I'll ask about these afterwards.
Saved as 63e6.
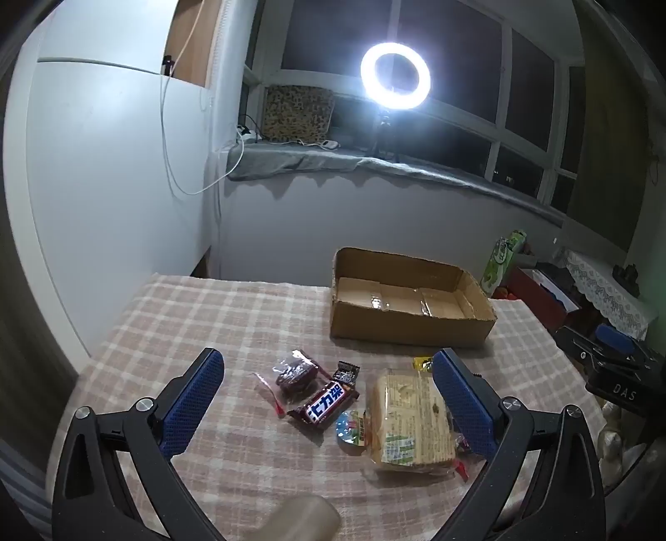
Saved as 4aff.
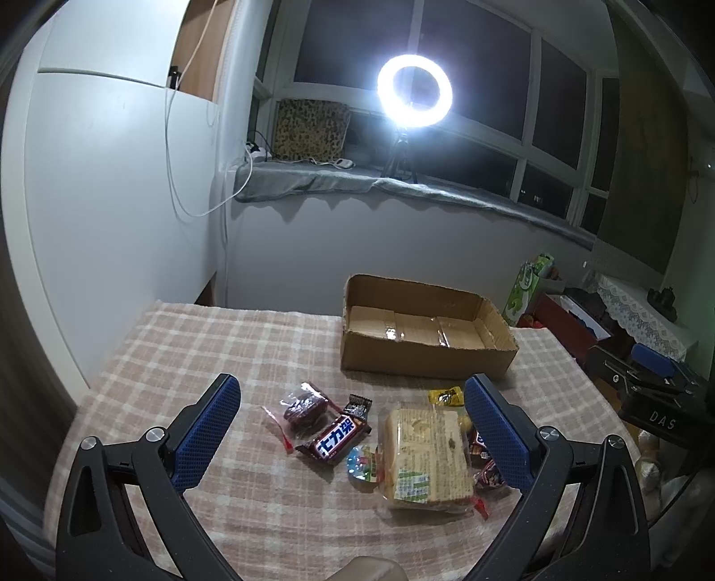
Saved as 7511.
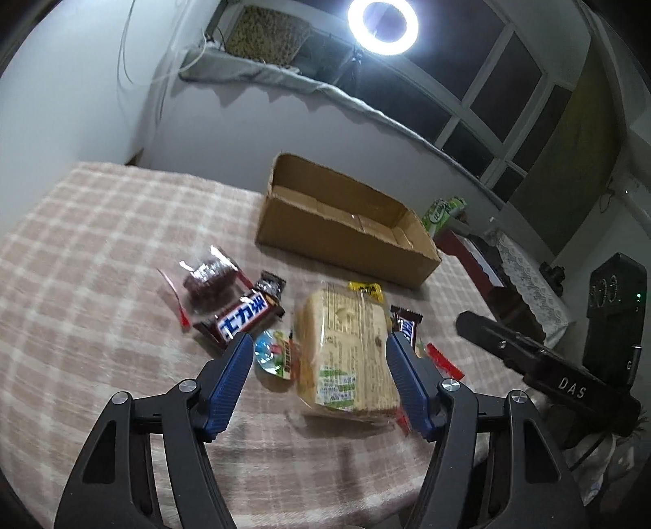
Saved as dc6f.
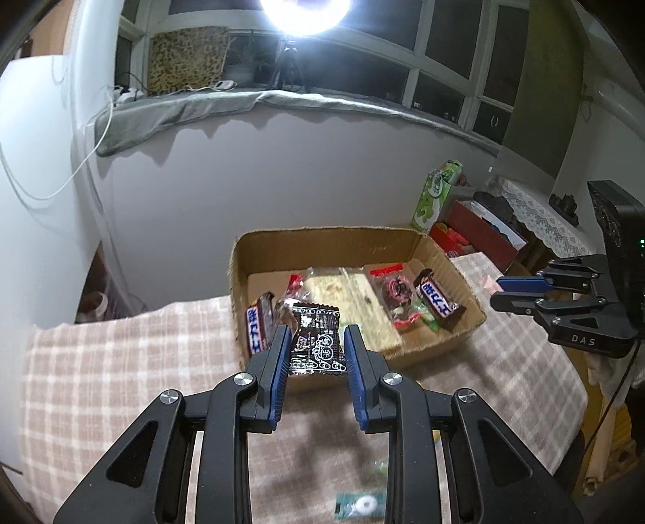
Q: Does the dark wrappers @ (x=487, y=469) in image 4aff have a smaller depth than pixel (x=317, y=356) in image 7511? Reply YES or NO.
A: NO.
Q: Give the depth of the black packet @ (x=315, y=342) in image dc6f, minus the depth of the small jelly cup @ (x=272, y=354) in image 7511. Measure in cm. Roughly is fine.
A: -6 centimeters.
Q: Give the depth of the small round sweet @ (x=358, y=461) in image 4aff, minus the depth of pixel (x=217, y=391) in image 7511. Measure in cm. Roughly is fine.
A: 16 centimeters.
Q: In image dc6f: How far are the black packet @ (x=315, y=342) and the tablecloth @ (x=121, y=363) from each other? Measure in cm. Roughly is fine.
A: 23 centimeters.
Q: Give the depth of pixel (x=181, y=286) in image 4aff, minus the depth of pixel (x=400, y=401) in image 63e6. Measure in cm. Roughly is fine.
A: 33 centimeters.
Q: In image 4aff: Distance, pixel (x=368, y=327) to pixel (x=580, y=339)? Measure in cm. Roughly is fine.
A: 79 centimeters.
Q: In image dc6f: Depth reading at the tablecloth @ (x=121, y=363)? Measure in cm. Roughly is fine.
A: 19 centimeters.
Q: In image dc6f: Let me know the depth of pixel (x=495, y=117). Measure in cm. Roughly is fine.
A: 150 centimeters.
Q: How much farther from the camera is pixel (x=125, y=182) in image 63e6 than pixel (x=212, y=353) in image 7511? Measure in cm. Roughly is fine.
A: 13 centimeters.
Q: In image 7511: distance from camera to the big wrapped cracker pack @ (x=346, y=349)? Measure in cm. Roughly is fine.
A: 18 centimeters.
